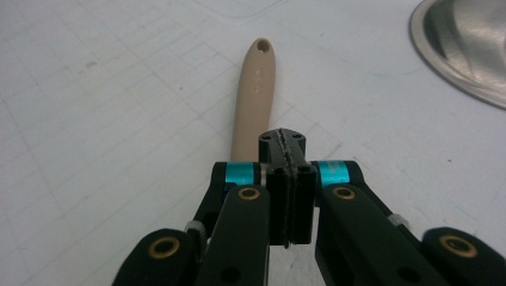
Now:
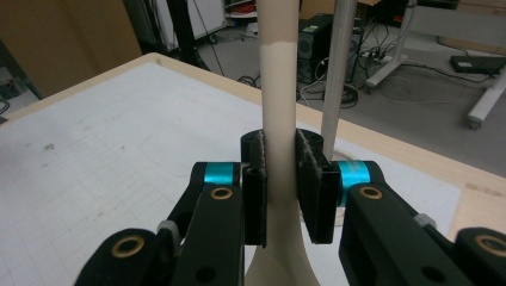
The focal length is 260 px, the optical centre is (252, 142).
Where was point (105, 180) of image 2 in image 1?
[102, 15]
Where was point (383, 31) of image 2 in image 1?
out of view
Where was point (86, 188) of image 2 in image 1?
[69, 25]
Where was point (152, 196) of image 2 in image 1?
[183, 42]
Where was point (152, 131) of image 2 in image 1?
out of view
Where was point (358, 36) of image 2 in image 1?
out of view
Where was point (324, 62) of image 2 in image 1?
out of view
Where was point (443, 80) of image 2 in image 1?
out of view
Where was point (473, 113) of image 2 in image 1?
out of view
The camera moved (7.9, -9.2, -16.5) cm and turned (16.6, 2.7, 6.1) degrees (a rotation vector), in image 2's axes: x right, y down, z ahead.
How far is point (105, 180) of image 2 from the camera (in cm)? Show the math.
In image 1: (102, 15)
Lens distortion: small
With the camera's turn undone = (102, 15) rotated by (-16.6, -2.7, -6.1) degrees = (90, 112)
Parallax in y = 112 - 180 = -68 px
Pixels from centre = 112 - 142 = -30 px
Depth = (focal length * move down - pixels from centre * move ahead) / parallax = (260 * (-9.2) - (-30) * (-16.5)) / (-68) = (-2392 - 495) / (-68) = -2887 / (-68) = 42.5 cm
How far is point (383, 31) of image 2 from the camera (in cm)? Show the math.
In image 1: out of view, so can't triangulate
Depth by eye ≈ 238.1 cm
